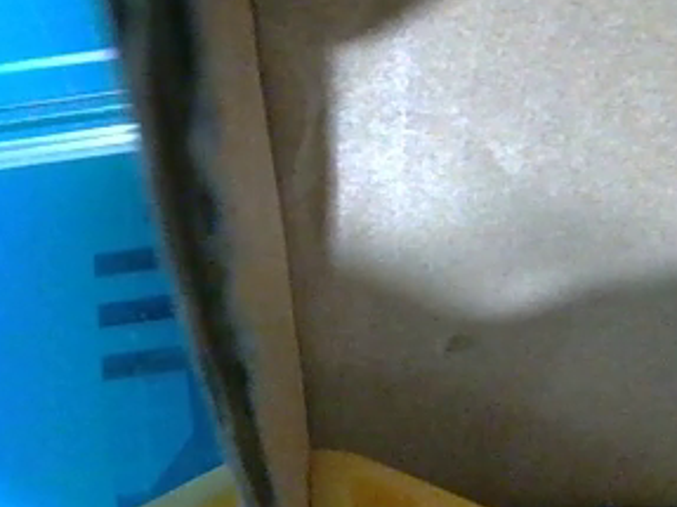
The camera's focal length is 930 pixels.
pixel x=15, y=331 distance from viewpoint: 29.1 inches
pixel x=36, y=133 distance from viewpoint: 30.0 inches
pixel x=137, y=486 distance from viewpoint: 27.9 inches
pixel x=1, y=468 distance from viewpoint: 27.9 inches
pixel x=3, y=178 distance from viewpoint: 30.6 inches
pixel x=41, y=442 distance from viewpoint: 28.1 inches
